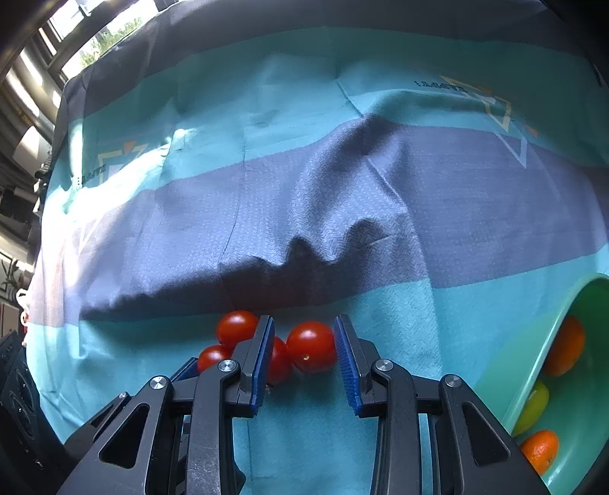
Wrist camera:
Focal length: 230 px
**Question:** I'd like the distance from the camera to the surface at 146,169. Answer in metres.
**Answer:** 0.245 metres

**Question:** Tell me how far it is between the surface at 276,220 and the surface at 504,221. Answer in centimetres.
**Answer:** 18.7 centimetres

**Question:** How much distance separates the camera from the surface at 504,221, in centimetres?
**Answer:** 14.2 centimetres

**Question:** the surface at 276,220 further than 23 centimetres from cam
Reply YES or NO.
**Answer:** NO

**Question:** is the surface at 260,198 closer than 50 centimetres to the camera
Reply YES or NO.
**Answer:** YES

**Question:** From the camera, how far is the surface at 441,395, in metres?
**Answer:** 0.062 metres

